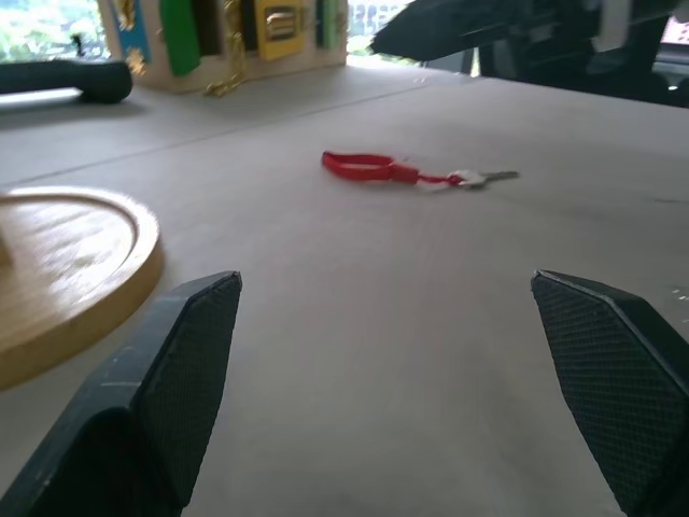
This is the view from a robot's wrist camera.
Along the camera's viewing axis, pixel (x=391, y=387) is 12.4 cm out.
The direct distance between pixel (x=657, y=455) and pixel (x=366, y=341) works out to 8.7 cm.
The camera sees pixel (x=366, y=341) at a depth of 13.9 cm.
